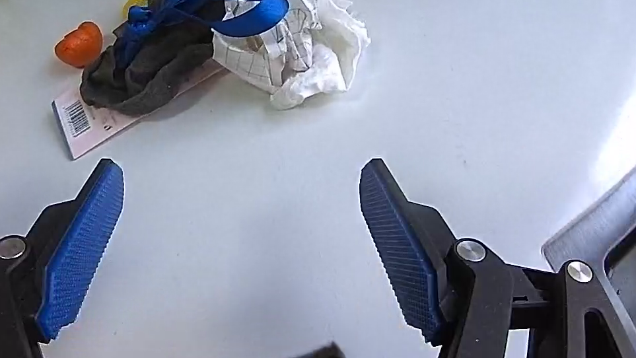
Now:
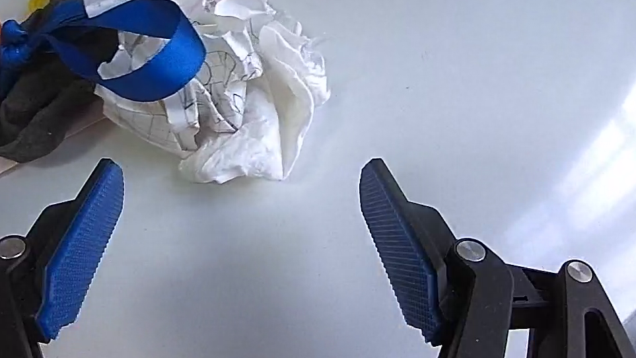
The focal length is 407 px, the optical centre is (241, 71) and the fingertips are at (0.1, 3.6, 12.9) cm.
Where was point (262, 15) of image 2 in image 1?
out of view
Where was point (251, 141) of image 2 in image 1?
[320, 69]
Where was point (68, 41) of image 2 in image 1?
[188, 12]
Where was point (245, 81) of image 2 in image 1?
[311, 32]
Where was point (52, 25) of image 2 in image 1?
[172, 3]
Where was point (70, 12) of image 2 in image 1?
out of view
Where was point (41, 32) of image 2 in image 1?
[164, 8]
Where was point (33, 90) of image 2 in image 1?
[154, 55]
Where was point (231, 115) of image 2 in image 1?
[305, 56]
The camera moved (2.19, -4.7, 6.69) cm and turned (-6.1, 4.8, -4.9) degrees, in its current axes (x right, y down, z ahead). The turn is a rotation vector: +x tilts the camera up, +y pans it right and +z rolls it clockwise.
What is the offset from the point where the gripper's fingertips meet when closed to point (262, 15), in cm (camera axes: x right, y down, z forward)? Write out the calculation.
Match in image 1: out of view, so can't triangulate
Depth by eye ≈ 15.9 cm
Right of the camera = (x − centre x) × depth ÷ focal length = (262 − 241) × 15.9 ÷ 407 = 0.8 cm
Down from the camera = (y − centre y) × depth ÷ focal length = (15 − 71) × 15.9 ÷ 407 = -2.2 cm
From the fingertips = (right, down, depth) − fingertips = (0.8, -2.2, 15.9) − (0.1, 3.6, 12.9) = (0.7, -5.8, 3.0) cm
Would the fingertips close on that exact spot? no
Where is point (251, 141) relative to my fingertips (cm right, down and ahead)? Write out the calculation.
Match in image 1: (320, 69)
Lens distortion: small
With the camera's turn undone = (320, 69) rotated by (6.1, -4.8, 4.9) degrees = (287, 31)
Shift in y = 31 − 141 = -110 px
Pixels from centre = 31 − 71 = -40 px
Depth = (focal length × move down − pixels from centre × move ahead) ÷ shift = (407 × (-4.7) − (-40) × 6.69) ÷ (-110) = (-1912.9 − (-267.6)) ÷ (-110) = -1645.3 ÷ (-110) = 15.0 cm
Right of the camera = (x − centre x) × depth ÷ focal length = (251 − 241) × 15.0 ÷ 407 = 0.4 cm
Down from the camera = (y − centre y) × depth ÷ focal length = (141 − 71) × 15.0 ÷ 407 = 2.6 cm
From the fingertips = (right, down, depth) − fingertips = (0.4, 2.6, 15.0) − (0.1, 3.6, 12.9) = (0.3, -1.0, 2.1) cm
Would the fingertips close on that exact spot? no
